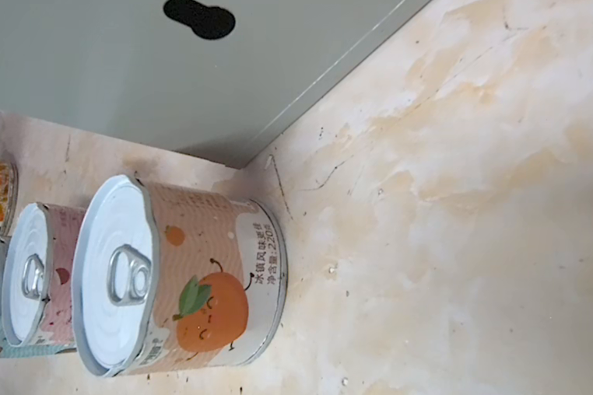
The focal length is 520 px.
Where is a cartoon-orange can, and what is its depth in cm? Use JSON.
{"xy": [179, 265], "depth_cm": 19.0}
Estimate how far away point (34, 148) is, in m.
0.528
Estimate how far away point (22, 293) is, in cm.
28.7
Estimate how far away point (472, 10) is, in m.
0.177
